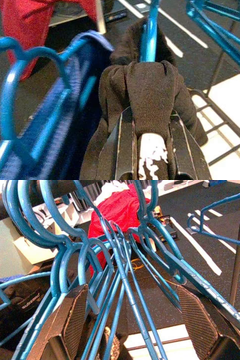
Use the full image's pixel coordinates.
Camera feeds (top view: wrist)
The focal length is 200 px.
<question>Given pixel (x=121, y=157) and pixel (x=149, y=74), return the one closer to the camera. Return JSON.</question>
<answer>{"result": "pixel (x=121, y=157)"}</answer>
<question>i need the depth for pixel (x=108, y=144)
In inches, please. Return JSON.</question>
<answer>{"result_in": 3.0}</answer>
<question>How much distance separates the camera from pixel (x=145, y=68)? In inches, please. Return JSON.</question>
<answer>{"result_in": 4.2}</answer>
<question>What depth does the camera see pixel (x=190, y=136) at? In inches, please. Return JSON.</question>
<answer>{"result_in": 3.0}</answer>
<question>What's the distance from my viewpoint to pixel (x=233, y=141)? In inches, please. Return JSON.</question>
<answer>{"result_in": 33.7}</answer>
<question>the depth at pixel (x=231, y=154)? In inches, please. Return JSON.</question>
<answer>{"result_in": 32.6}</answer>
